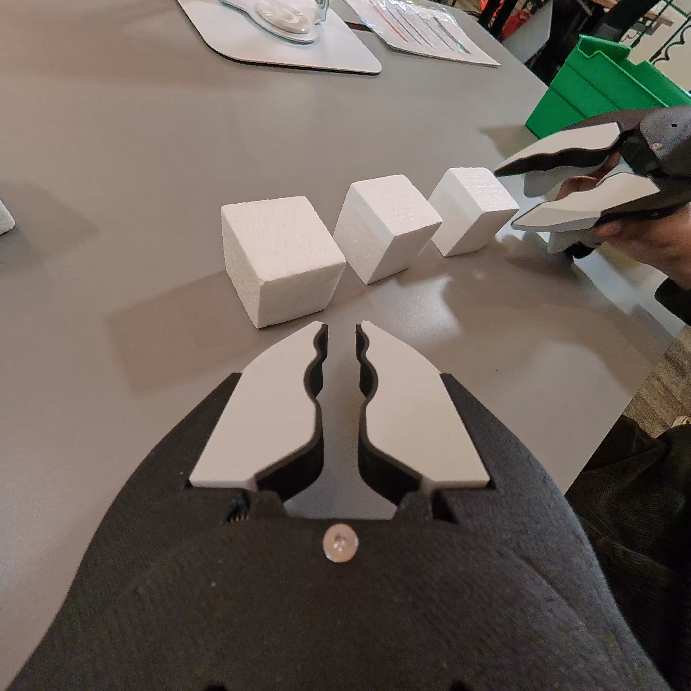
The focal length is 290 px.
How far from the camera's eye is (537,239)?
0.323 meters

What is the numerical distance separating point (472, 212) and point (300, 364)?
20.2 centimetres

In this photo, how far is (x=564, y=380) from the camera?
238 mm

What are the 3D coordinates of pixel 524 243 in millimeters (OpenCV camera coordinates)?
(192, -109, 311)

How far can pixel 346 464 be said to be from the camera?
15.7 cm

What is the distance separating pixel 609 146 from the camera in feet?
0.757

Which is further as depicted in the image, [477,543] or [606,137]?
[606,137]

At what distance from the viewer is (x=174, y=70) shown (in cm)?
25.6

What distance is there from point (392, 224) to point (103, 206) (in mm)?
179

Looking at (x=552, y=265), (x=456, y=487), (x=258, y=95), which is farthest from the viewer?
(x=552, y=265)

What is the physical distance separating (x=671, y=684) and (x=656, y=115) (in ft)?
1.223

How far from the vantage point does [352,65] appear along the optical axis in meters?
0.362

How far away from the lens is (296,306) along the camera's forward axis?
171mm

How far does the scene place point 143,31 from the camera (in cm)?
26.6

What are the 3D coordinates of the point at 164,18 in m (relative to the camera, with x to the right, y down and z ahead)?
(-0.178, -0.321, 0.285)

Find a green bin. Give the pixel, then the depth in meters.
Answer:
(605, 86), 0.375 meters

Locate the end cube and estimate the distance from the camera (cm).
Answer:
[471, 213], 22.5 cm

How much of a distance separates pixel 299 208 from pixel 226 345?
0.286ft

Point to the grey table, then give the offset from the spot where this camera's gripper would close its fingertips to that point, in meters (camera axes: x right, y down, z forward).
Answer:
(149, 149), offset (-0.139, -0.131, 0.065)

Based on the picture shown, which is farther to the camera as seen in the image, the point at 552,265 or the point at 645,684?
the point at 552,265
